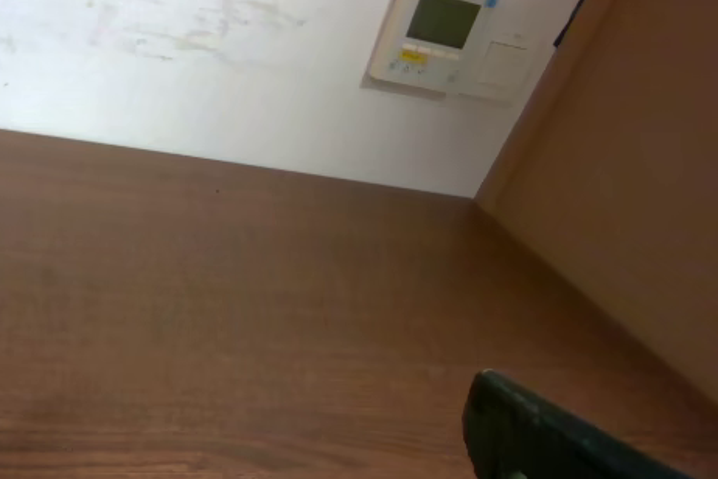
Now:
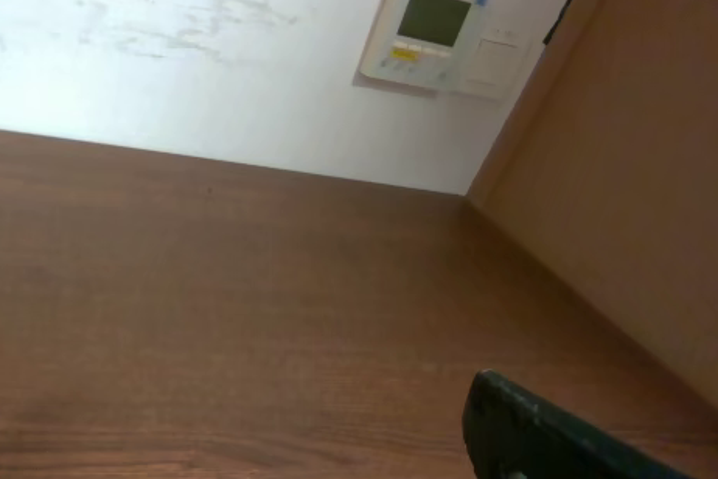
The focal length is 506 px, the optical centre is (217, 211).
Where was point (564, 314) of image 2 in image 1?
[574, 319]
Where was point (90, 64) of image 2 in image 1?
[99, 65]
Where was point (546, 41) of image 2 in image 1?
[556, 43]
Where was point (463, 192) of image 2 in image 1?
[472, 194]
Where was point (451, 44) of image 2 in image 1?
[460, 46]
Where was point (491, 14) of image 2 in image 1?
[501, 17]
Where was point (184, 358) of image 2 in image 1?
[191, 359]
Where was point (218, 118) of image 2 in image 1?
[226, 120]
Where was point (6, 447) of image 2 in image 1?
[15, 446]
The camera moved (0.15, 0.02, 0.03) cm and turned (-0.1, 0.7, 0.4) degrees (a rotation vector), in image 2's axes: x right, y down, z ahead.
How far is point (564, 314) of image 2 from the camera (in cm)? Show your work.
In image 1: (574, 319)
Lens distortion: small
Corrected for the turn = (574, 319) rotated by (0.1, -0.7, -0.4) degrees = (565, 315)
Shift in x = 565 - 564 = 1 px, too small to triangulate
Estimated depth ~ 51.5 cm
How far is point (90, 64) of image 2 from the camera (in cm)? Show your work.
In image 1: (99, 65)
Lens distortion: small
Corrected for the turn = (99, 65) rotated by (0.1, -0.7, -0.4) degrees = (91, 64)
Shift in x = 91 - 90 = 1 px, too small to triangulate
Estimated depth ~ 56.7 cm
